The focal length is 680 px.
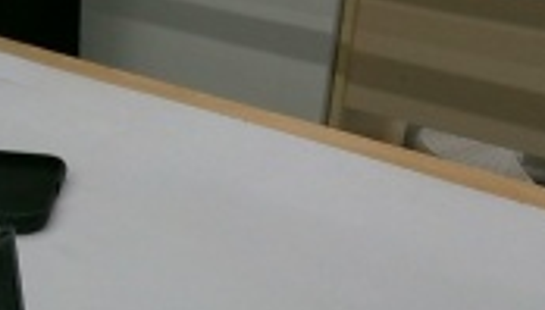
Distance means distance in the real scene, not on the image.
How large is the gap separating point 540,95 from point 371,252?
3.856 feet

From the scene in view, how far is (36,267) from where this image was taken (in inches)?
11.59

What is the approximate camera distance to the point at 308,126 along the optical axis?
1.879 ft

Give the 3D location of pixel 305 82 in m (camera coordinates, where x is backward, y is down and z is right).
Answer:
(-1.602, -0.164, 0.077)

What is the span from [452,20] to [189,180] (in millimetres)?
1157

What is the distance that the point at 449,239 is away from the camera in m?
0.358

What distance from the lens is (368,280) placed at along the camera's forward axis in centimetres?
31.1

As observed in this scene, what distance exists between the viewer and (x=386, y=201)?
39.3cm

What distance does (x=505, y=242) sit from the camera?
359 mm

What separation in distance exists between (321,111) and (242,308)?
4.385 ft

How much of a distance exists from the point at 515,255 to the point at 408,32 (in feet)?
3.920

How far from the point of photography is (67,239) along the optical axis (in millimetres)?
320

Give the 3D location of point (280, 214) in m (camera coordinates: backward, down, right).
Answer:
(-0.365, 0.032, 0.004)

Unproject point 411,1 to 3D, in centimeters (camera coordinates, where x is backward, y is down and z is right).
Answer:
(-146.5, -32.2, 29.5)

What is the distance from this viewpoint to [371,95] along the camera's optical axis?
1572 mm

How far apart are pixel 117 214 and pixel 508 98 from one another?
4.016ft

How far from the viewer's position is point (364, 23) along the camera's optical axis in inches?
60.37

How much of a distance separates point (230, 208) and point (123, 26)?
1.528 meters
